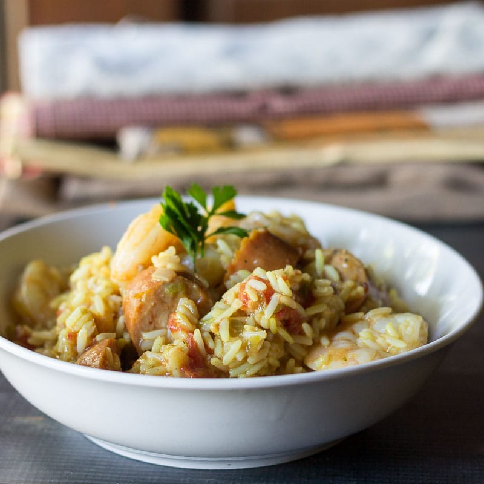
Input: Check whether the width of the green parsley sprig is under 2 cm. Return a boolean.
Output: False
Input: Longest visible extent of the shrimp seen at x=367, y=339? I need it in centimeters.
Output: Approx. 4.6 cm
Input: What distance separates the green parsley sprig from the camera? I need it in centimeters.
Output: Approx. 42.5 cm
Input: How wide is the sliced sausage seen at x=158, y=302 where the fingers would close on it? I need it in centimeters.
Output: Approx. 3.0 cm
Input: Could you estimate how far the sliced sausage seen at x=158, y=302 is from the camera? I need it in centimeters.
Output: Approx. 39.6 cm
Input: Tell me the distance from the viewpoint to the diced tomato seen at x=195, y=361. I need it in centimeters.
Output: Approx. 38.3 cm
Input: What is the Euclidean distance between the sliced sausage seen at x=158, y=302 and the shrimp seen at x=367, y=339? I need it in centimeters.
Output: Approx. 7.6 cm
